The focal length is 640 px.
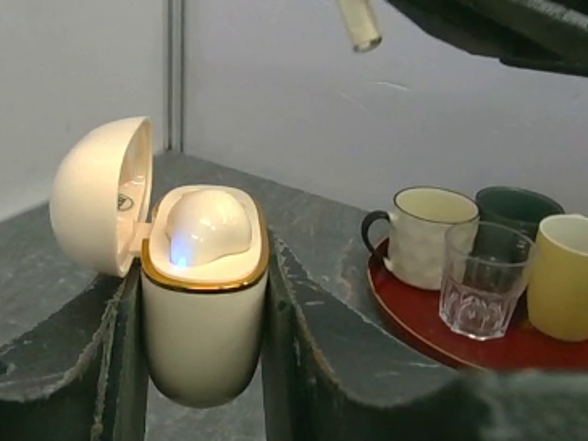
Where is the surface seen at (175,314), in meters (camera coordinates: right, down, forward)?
(-0.020, 0.015, 0.104)

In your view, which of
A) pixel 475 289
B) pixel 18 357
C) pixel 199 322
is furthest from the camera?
pixel 475 289

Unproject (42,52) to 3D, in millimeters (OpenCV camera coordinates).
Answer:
(-327, -219, 781)

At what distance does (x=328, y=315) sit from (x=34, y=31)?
30.81 inches

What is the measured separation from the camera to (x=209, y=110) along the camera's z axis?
100.9 centimetres

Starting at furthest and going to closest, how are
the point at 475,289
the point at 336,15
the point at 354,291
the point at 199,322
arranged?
the point at 336,15
the point at 354,291
the point at 475,289
the point at 199,322

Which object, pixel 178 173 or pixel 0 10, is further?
pixel 178 173

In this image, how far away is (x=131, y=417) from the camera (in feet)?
0.310

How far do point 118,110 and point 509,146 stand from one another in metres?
0.551

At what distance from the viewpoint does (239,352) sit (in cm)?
11.0

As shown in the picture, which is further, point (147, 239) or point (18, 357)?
point (147, 239)

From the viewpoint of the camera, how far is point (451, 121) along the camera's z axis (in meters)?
0.826

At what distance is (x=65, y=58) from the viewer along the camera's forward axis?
2.680 feet

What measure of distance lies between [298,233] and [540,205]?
0.277 meters

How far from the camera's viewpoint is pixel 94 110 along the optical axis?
0.893m

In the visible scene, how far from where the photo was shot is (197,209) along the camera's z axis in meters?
0.112

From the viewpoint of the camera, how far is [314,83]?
0.900 meters

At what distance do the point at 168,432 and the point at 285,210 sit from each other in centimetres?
40.6

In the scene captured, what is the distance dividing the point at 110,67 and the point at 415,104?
0.436 meters

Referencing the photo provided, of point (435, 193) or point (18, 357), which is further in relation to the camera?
point (435, 193)

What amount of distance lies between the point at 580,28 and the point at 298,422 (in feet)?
0.347

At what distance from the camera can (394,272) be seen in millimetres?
716

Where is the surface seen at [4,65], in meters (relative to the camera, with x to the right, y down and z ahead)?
(-0.358, -0.191, 0.735)
